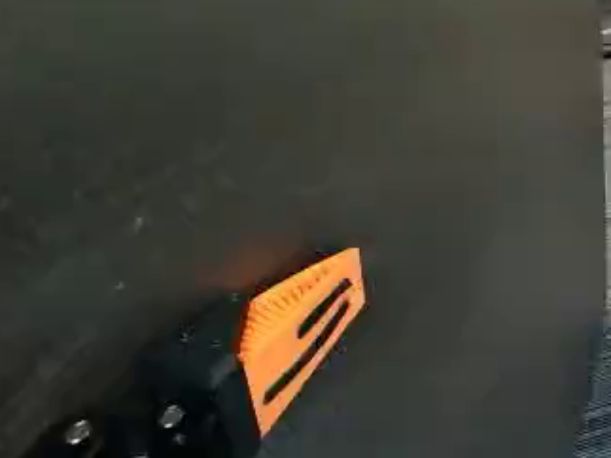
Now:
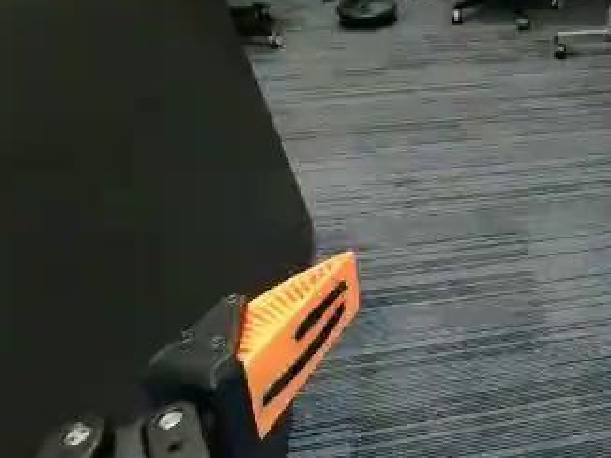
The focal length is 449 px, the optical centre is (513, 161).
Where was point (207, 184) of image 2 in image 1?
hidden
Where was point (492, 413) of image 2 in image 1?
out of view
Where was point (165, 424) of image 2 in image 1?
on the gripper
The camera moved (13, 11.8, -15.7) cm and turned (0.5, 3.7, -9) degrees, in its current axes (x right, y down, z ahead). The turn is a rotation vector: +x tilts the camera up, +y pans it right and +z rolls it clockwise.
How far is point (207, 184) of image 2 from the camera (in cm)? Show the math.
Match in image 1: hidden, so can't triangulate
Estimated depth ~ 65.9 cm
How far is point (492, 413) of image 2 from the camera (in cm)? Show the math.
Match in image 1: out of view, so can't triangulate
Estimated depth ~ 93.5 cm
